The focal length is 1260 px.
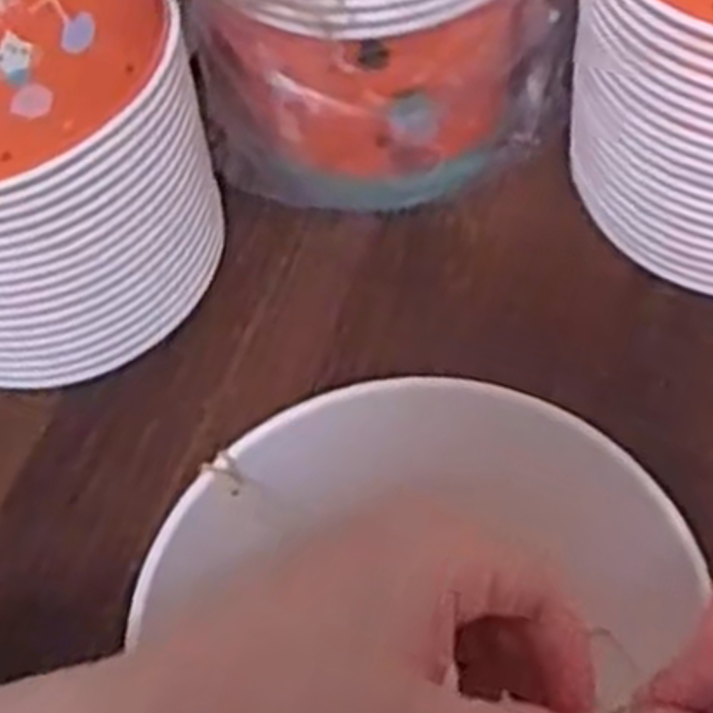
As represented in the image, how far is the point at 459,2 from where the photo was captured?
1.667ft

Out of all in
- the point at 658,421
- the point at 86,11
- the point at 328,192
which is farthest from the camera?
the point at 328,192

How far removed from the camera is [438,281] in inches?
23.94

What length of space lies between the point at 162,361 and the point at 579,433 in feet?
0.825

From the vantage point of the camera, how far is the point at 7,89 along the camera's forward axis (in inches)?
17.62

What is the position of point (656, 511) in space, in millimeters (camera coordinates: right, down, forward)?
(89, 45, 382)

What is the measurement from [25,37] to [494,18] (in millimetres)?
201

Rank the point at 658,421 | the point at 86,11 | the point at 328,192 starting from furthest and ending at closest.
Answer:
1. the point at 328,192
2. the point at 658,421
3. the point at 86,11

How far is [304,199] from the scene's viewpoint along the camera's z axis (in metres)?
0.626

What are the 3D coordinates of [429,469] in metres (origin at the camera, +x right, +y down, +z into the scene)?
(0.023, 0.034, 0.400)

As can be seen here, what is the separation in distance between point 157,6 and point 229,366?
0.170 metres

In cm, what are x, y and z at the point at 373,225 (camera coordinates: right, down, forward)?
(0.9, -6.6, 62.5)

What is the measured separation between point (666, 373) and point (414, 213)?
0.146 meters

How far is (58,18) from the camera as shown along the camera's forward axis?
43.9 cm

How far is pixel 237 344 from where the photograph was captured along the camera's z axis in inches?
23.32

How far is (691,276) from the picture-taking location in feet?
1.911

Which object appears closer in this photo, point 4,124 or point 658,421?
point 4,124

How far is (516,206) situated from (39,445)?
0.250 m

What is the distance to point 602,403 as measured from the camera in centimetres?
57.1

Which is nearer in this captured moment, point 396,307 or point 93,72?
point 93,72

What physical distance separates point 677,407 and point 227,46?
26.1 cm

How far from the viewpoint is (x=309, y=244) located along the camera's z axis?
2.030 ft

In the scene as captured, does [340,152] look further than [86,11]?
Yes
